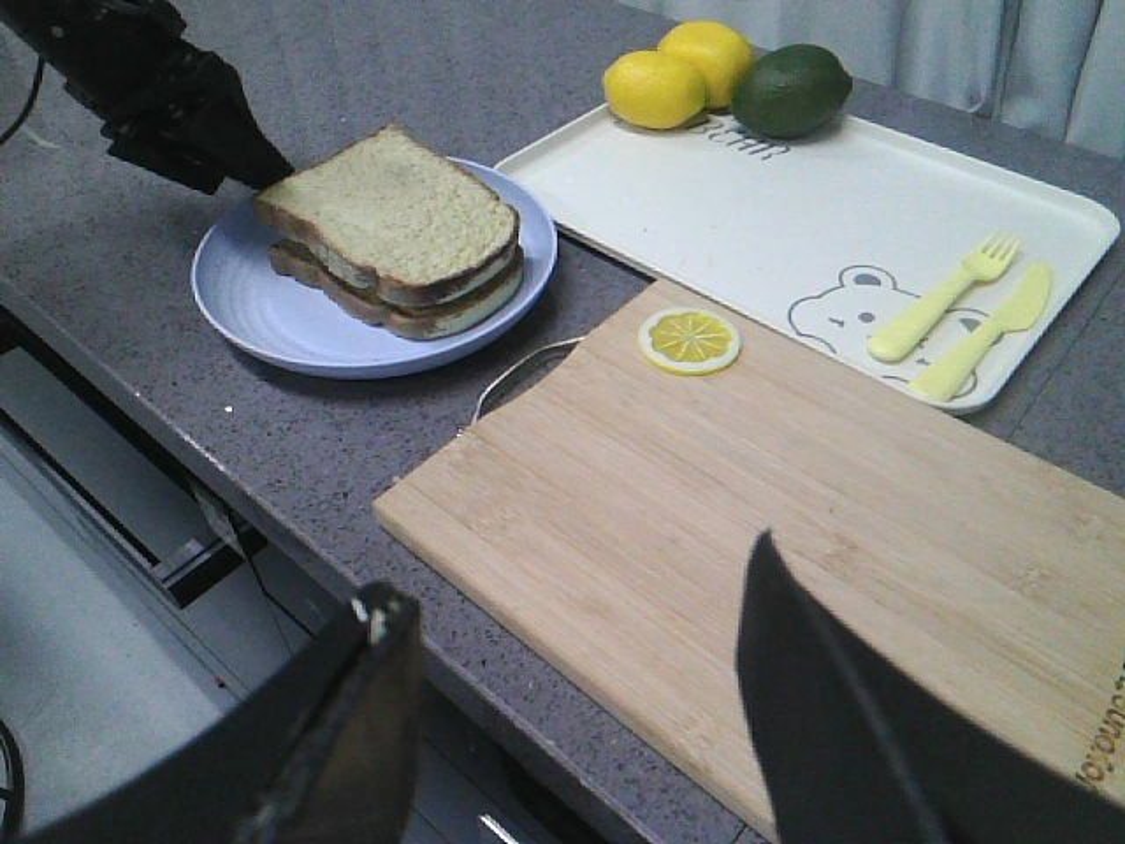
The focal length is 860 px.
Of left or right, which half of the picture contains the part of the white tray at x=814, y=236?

right

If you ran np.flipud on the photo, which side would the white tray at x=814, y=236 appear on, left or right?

right

